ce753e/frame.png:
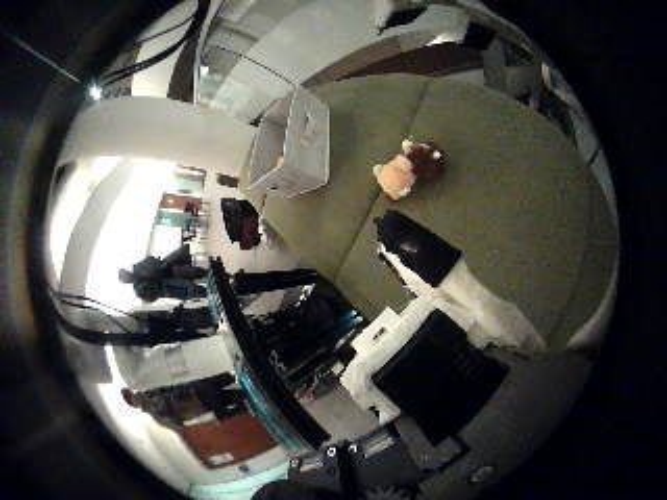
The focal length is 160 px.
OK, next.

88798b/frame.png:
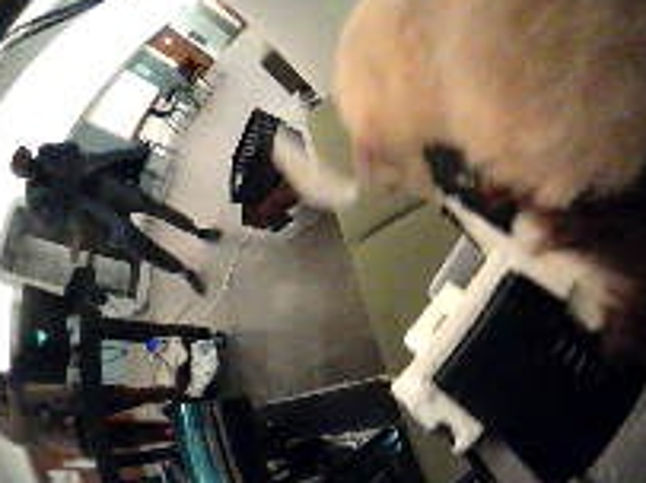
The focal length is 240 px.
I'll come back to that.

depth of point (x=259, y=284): 144.0 centimeters
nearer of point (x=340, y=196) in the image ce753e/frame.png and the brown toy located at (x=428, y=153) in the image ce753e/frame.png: The brown toy located at (x=428, y=153) in the image ce753e/frame.png
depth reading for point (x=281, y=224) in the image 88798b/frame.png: 117.4 centimeters
